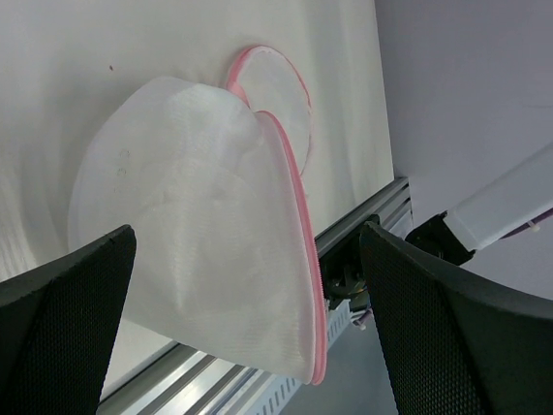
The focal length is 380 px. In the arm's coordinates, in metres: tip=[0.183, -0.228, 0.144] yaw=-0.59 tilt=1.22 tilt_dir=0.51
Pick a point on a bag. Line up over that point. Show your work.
Bag: pixel (195, 240)
Where the gripper would land: (73, 230)
Error right in the picture ≈ 0.023 m
Error up in the picture ≈ -0.005 m
Picture right, in the arm's axes = (cos(yaw), sin(yaw)) = (cos(-0.59), sin(-0.59)) = (0.831, -0.556)
Picture up, in the arm's axes = (-sin(yaw), cos(yaw)) = (0.556, 0.831)
Move = error right × picture right + error up × picture up = 0.023 × (0.831, -0.556) + (-0.005) × (0.556, 0.831) = (0.016, -0.017) m
New position = tip + move = (0.183, -0.228) + (0.016, -0.017) = (0.199, -0.245) m
Length of the move = √(0.016² + (-0.017)²) = 0.023 m
Lined up before the move (within 0.02 m)? 0.023 ≥ 0.02, so no
